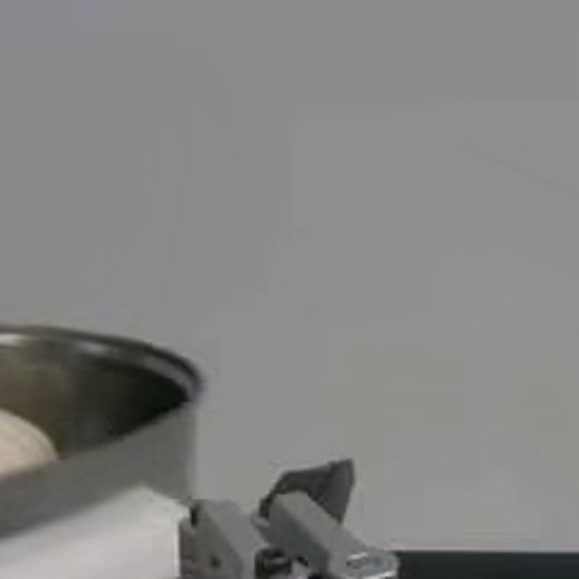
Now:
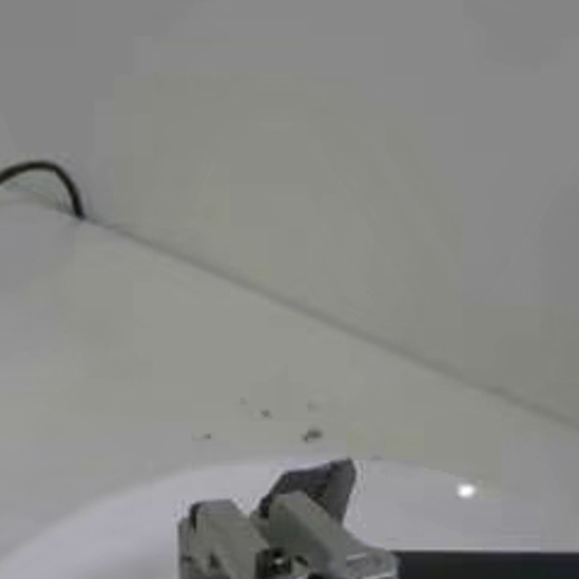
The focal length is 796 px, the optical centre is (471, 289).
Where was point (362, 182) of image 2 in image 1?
[563, 502]
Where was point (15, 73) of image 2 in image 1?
[213, 450]
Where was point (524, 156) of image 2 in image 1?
out of view
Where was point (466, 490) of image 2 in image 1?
out of view
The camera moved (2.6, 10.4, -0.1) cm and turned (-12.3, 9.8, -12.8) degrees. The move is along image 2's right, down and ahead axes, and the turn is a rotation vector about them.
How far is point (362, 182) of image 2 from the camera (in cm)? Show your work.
Same point in image 1: (563, 502)
Lens distortion: small
Corrected for the turn = (563, 502) rotated by (12.3, -9.8, 12.8) degrees = (397, 327)
Disparity in y = 327 - 182 = 145 px
Pixels from centre = 327 - 289 = 38 px
Depth = (focal length * move down - pixels from centre * move ahead) / disparity = (796 * 10.4 - 38 * (-0.1)) / 145 = (8278.4 - (-3.8)) / 145 = 8282.2 / 145 = 57.1 cm
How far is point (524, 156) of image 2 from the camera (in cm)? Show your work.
Same point in image 1: out of view, so can't triangulate
Depth by eye: about 53.3 cm
